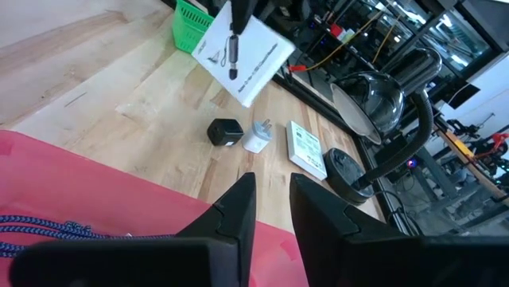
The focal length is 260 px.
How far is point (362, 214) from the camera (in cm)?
7.0
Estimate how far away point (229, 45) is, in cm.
31.5
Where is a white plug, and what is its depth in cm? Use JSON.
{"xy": [256, 138], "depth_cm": 40.3}
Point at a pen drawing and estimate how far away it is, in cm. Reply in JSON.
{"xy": [235, 45], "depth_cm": 31.1}
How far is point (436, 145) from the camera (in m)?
3.305
